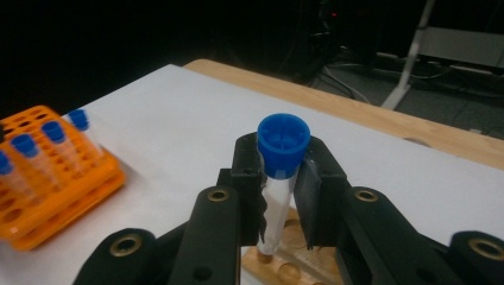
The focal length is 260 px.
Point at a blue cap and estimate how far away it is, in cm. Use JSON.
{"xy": [284, 137], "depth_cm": 8.4}
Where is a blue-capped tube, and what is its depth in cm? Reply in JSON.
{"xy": [51, 127], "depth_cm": 24.9}
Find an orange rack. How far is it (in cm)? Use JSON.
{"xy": [32, 221], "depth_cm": 25.4}
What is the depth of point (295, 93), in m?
0.529
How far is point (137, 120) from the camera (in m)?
0.461
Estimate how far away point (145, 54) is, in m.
1.220
